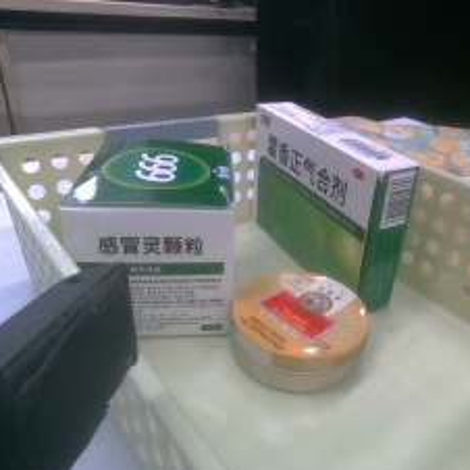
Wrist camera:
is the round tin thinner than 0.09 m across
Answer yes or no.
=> Yes
